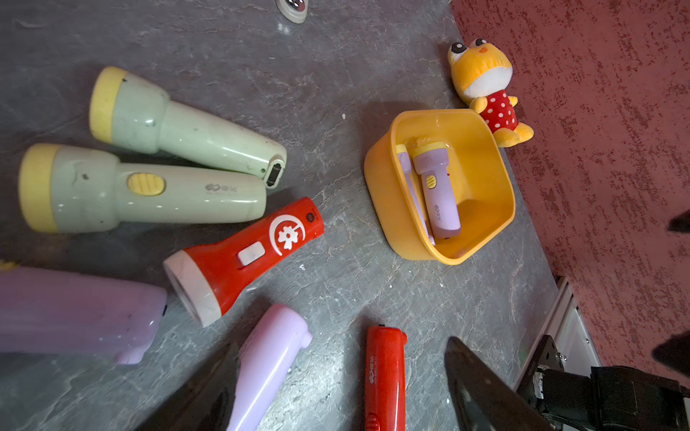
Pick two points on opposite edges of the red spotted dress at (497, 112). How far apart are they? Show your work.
Actual span ≈ 6.3 cm
Opposite edges: (489, 95), (504, 127)
Apparent span = √((504 - 489)² + (127 - 95)²) = 35 px
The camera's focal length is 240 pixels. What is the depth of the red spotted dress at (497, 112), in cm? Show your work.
Depth = focal length × actual span / apparent span = 240 × 6.3 / 35 = 43.2 cm
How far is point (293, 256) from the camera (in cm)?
22.5
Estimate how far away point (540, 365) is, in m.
0.399
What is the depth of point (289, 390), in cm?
19.7
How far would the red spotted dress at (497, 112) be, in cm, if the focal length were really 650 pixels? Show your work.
Depth = focal length × actual span / apparent span = 650 × 6.3 / 35 = 117.0 cm
